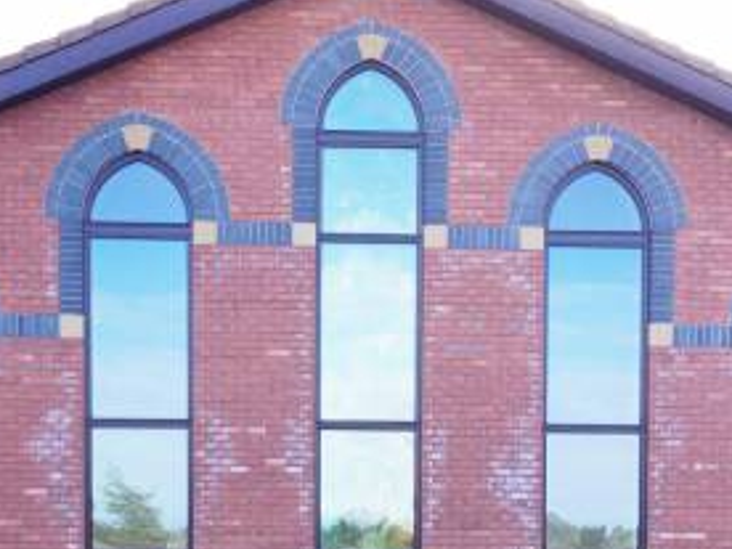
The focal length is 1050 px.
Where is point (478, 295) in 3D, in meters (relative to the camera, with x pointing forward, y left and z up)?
(9.49, -1.02, -0.20)

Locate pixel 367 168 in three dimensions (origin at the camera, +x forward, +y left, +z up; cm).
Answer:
(962, -1, 96)

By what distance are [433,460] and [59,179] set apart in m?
4.19

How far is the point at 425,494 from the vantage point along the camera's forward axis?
9.37 meters

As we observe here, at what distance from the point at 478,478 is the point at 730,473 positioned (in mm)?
2294

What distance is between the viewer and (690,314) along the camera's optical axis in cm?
955

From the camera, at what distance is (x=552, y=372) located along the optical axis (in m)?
9.59

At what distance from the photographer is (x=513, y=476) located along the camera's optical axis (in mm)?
9391

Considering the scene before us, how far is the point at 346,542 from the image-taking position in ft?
30.8

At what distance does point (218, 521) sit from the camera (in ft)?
30.4

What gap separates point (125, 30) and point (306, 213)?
7.30 feet

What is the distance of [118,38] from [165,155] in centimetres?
107

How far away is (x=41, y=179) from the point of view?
9.38 m

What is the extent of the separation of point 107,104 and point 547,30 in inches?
158

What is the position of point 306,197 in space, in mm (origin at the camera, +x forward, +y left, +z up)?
(9524, 541, 688)

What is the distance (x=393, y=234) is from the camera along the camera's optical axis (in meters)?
9.58

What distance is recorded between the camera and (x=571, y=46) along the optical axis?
9.67 meters

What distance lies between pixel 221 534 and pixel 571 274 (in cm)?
396
